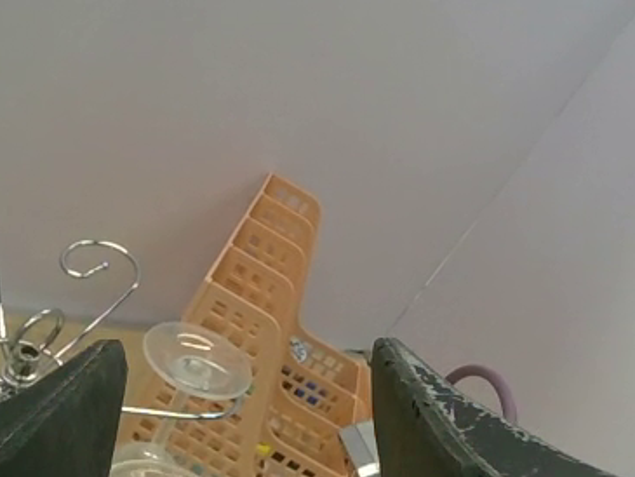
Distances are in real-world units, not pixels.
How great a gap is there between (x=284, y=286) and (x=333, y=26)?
0.324 m

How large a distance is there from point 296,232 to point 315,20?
25.0 cm

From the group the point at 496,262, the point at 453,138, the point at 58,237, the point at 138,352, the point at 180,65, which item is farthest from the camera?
the point at 496,262

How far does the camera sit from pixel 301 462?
792 millimetres

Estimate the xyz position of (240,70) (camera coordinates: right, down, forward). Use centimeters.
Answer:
(-9.0, -19.6, 78.7)

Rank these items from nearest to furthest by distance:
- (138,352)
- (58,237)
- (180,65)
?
(180,65) < (58,237) < (138,352)

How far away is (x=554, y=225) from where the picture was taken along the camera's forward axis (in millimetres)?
1025

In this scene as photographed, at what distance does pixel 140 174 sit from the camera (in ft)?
2.682

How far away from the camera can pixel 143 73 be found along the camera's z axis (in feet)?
2.427

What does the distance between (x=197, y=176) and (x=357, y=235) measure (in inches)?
11.69

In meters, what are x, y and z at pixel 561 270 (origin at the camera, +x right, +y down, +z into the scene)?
(0.353, 0.047, 0.999)

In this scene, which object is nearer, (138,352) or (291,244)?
(291,244)

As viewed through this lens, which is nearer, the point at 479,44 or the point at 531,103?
the point at 479,44

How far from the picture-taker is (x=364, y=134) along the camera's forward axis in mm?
926

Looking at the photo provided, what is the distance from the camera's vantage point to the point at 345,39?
81.9 centimetres

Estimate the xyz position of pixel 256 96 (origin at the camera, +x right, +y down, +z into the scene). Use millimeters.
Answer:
(-74, -171, 817)

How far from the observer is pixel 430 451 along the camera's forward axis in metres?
0.094

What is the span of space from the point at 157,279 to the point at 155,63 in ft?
1.053

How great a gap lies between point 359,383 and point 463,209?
33.9 centimetres

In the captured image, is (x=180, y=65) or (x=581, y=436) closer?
(x=180, y=65)

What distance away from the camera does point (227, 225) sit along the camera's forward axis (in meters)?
0.926

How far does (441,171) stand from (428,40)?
0.738ft

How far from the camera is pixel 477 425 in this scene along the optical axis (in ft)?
0.317
